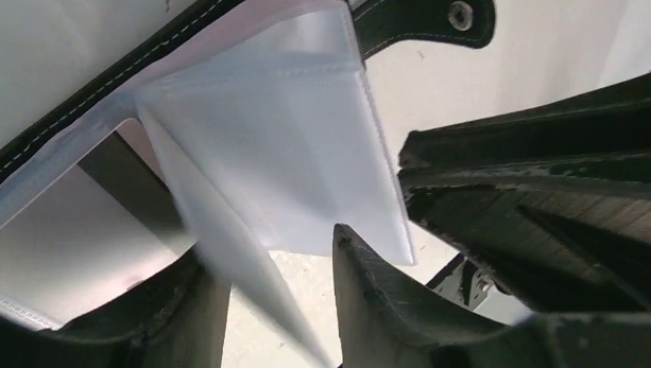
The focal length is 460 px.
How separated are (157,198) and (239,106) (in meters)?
0.045

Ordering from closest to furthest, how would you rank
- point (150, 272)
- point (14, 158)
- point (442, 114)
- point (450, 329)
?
1. point (450, 329)
2. point (14, 158)
3. point (150, 272)
4. point (442, 114)

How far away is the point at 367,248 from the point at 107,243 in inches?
3.26

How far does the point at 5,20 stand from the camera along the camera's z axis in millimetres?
93

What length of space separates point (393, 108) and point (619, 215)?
0.357 ft

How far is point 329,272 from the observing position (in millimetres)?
248

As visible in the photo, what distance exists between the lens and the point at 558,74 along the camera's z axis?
318mm

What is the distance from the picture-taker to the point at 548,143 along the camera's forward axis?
136mm

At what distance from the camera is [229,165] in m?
0.137

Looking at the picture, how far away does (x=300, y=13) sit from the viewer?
13.2 cm

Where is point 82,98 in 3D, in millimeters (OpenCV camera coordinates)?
(-62, -22, 111)

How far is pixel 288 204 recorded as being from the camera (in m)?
0.152

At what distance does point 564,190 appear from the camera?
116 millimetres

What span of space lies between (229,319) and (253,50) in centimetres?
13.3

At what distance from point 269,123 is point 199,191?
30 millimetres

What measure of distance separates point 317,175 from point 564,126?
72 mm

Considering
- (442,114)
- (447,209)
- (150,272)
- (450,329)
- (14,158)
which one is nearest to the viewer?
(450,329)

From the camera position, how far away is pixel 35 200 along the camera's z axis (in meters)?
0.117

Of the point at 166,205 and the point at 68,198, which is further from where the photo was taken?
the point at 166,205

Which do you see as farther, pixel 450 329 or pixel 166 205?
pixel 166 205

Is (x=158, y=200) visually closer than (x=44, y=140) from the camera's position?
No

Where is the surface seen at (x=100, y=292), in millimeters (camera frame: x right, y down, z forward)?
(-76, 37, 148)

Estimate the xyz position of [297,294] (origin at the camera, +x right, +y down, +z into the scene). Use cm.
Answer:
(-1.5, 5.7, 23.7)
